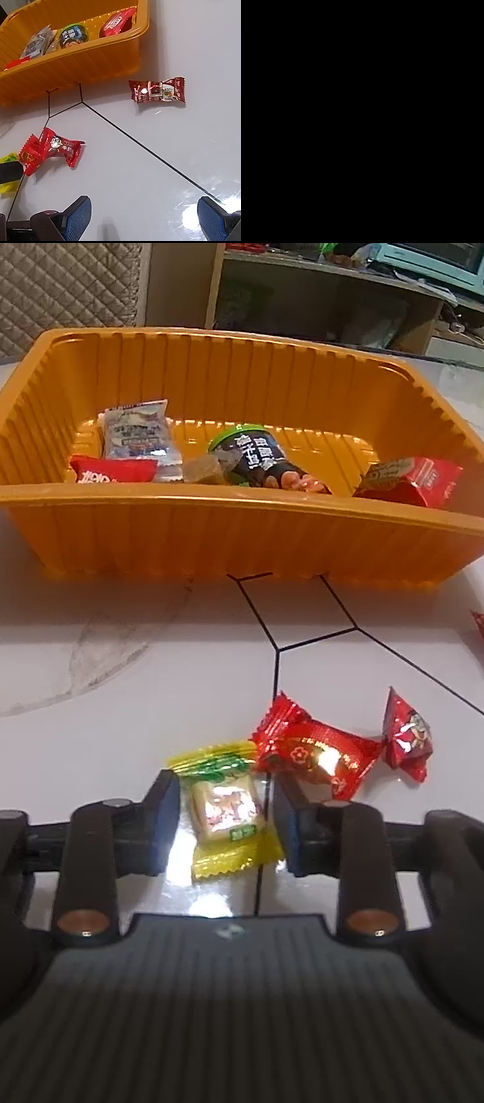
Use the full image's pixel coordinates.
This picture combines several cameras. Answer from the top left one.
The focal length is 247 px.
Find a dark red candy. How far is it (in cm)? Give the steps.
Position in the image: (156, 90)
Endpoints: (130, 90), (184, 89)
Size in pixels = sqrt((184 - 130)^2 + (90 - 89)^2) = 54 px
Actual size: about 5.2 cm
Depth = focal length * actual size / size in pixels = 247 * 5.2 / 54 = 23.8 cm
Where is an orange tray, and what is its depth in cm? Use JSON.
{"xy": [65, 72], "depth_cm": 26.0}
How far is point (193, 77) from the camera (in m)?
0.244
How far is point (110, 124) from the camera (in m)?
0.243
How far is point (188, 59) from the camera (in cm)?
26.0
